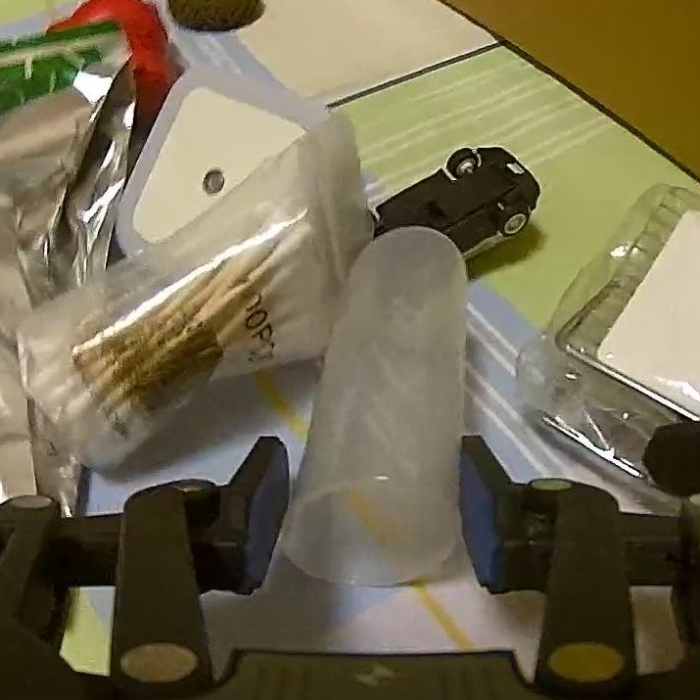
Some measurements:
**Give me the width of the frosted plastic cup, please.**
1.2 in

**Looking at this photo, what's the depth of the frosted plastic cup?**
5.3 in

